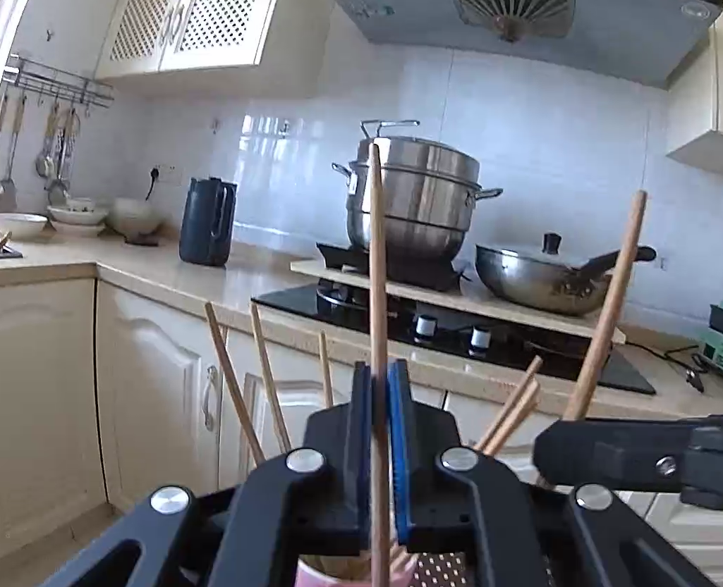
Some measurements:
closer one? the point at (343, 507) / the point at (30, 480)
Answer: That's the point at (343, 507).
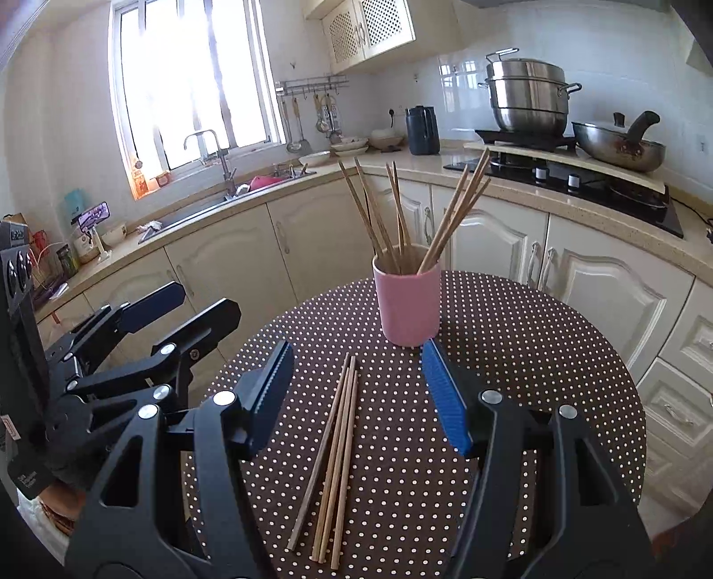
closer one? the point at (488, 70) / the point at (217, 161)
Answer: That's the point at (488, 70).
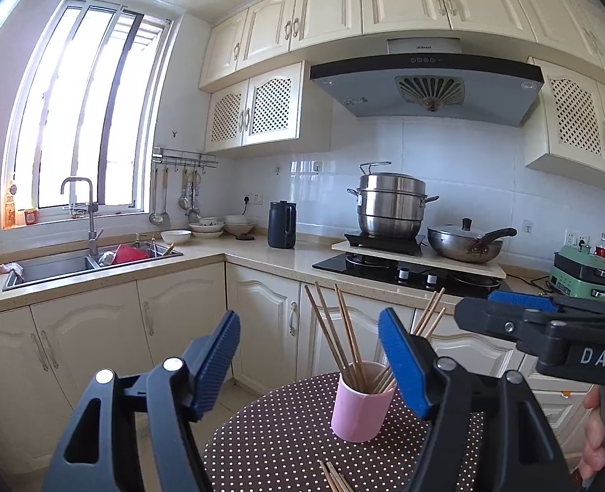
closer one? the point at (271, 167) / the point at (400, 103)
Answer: That's the point at (400, 103).
